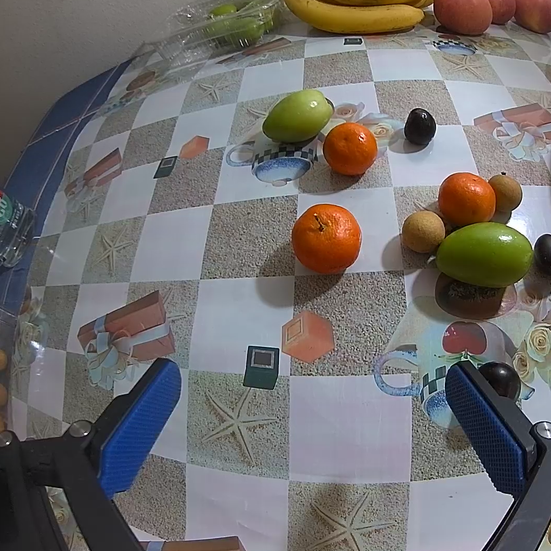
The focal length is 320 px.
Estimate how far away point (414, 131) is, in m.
0.212
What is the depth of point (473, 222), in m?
0.172
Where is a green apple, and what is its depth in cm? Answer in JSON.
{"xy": [300, 115], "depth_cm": 21.8}
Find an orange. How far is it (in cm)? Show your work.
Location: (326, 237)
Edges: (291, 238), (361, 238)
Size in the image = 361 - 291 = 70 px
Real size ≈ 3.9 cm
Distance from the camera = focal length · real size / size in the image = 320 · 3.9 / 70 = 17.8 cm
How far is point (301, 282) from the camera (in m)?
0.198
